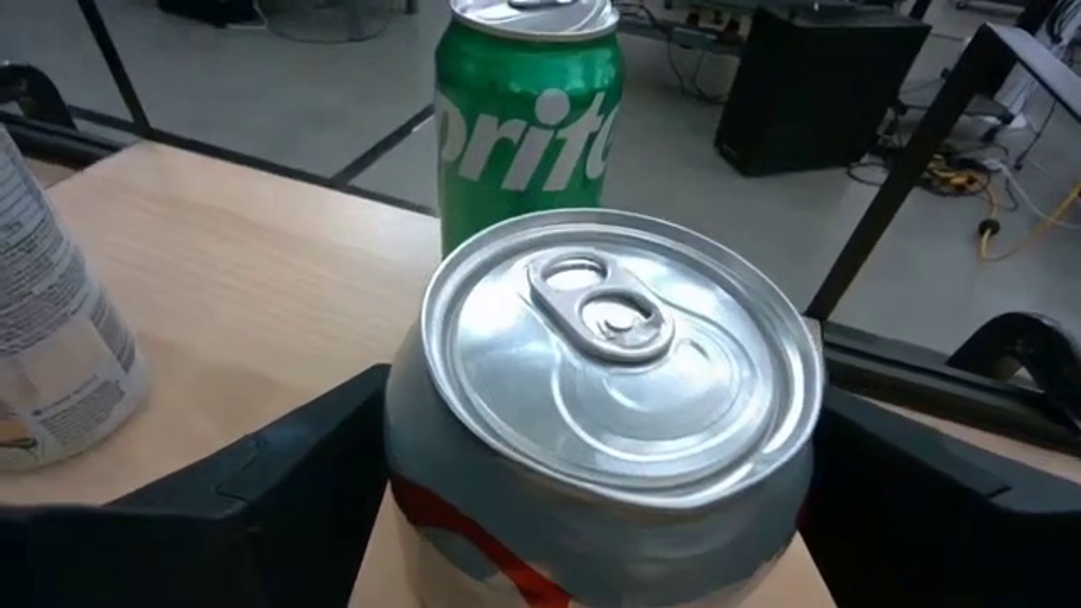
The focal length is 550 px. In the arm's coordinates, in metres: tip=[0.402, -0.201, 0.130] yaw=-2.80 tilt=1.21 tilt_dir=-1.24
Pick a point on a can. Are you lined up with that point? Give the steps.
Can: pixel (605, 382)
Going straight down, the gripper lands at: (591, 393)
Error right in the image ≈ -0.003 m
Error up in the image ≈ -0.022 m
Image right, in the arm's axes = (cos(yaw), sin(yaw)) = (cos(-2.80), sin(-2.80)) = (-0.942, -0.335)
Image up, in the arm's axes = (-sin(yaw), cos(yaw)) = (0.335, -0.942)
Move = error right · image right + error up · image up = -0.003 · (-0.942, -0.335) + (-0.022) · (0.335, -0.942) = (-0.005, 0.022) m
Target = tip + move = (0.402, -0.201) + (-0.005, 0.022) = (0.397, -0.179) m
Length of the move = √((-0.005)² + 0.022²) = 0.023 m
Lined up (within 0.02 m)? 0.023 ≥ 0.02, so no
